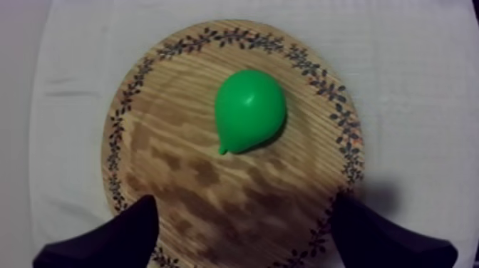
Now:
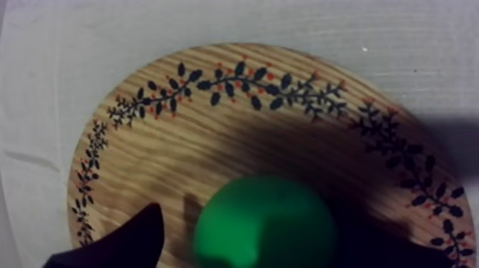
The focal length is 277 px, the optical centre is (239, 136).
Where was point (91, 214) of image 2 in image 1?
[126, 118]
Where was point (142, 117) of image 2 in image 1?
[180, 54]
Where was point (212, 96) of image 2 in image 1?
[221, 43]
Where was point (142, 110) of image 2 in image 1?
[180, 50]
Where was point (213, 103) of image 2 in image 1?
[221, 46]
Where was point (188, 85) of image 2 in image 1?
[209, 38]
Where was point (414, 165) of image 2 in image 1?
[316, 74]
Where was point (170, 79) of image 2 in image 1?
[199, 34]
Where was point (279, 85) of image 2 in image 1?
[253, 38]
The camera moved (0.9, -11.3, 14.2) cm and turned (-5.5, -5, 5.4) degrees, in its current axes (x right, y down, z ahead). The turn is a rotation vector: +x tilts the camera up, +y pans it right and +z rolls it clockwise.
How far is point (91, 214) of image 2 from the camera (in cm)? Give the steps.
In image 1: (126, 118)
Lens distortion: too large to triangulate
Estimated depth ≈ 21.1 cm
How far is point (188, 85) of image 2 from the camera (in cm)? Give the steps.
In image 1: (209, 38)
Lens distortion: too large to triangulate
Estimated depth ≈ 16.1 cm
